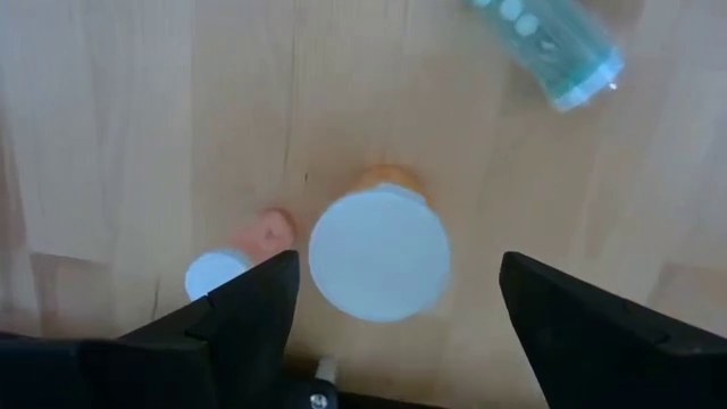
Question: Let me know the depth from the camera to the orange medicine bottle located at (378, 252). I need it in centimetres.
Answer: Relative to the camera, the orange medicine bottle located at (378, 252) sits at a depth of 12 centimeters.

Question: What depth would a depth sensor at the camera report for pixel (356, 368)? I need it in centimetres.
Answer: The distance from the camera to pixel (356, 368) is 21 centimeters.

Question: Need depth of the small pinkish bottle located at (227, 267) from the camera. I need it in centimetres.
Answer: The estimated depth of the small pinkish bottle located at (227, 267) from the camera is 13 centimeters.

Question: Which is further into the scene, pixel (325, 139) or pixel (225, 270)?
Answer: Of pixel (325, 139) and pixel (225, 270), the more distant from the viewpoint is pixel (325, 139).

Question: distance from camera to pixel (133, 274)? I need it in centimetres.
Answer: The z-distance from the camera to pixel (133, 274) is 20 centimeters.

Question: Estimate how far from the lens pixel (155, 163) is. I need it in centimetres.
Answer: From where the picture was taken, pixel (155, 163) is about 18 centimeters away.

